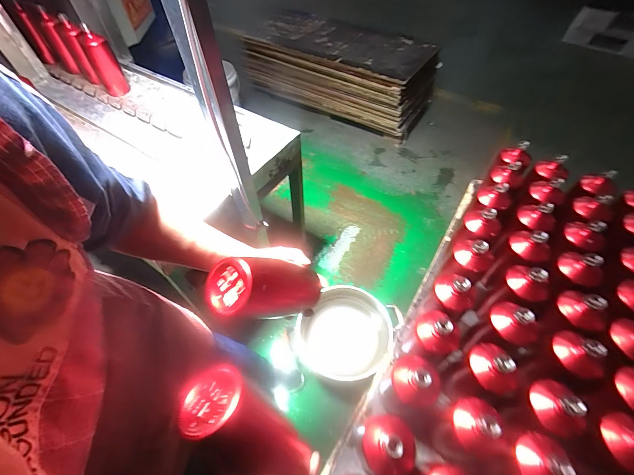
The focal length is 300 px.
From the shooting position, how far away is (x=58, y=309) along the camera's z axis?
0.215 metres

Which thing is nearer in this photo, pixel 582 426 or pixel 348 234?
pixel 582 426

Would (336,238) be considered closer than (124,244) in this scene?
No

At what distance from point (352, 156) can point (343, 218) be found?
19.62 inches

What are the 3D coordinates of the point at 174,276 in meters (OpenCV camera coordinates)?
(-0.364, 0.100, 0.768)

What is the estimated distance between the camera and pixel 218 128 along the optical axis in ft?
1.874

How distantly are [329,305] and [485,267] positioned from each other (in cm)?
73.3

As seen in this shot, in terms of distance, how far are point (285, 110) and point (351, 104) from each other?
1.824 ft

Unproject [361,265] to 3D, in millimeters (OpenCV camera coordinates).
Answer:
(222, 139, 1483)

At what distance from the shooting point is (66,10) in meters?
1.071

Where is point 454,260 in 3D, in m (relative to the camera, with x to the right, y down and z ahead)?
(0.309, 0.051, 0.672)

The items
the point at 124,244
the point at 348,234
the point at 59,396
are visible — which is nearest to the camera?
the point at 59,396

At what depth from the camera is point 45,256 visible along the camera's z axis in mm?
196

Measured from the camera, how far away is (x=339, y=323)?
125.7 cm

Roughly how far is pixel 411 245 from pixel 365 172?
1.936 ft

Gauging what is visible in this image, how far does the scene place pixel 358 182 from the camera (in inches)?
71.49

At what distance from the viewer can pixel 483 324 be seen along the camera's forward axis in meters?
0.630

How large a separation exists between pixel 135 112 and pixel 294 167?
561 millimetres

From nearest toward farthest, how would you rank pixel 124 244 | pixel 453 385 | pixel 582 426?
pixel 124 244 → pixel 582 426 → pixel 453 385

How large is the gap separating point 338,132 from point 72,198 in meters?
2.044

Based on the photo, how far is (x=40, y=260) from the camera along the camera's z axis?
193 mm

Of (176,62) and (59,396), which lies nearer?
(59,396)

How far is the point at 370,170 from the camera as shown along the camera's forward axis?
6.139ft
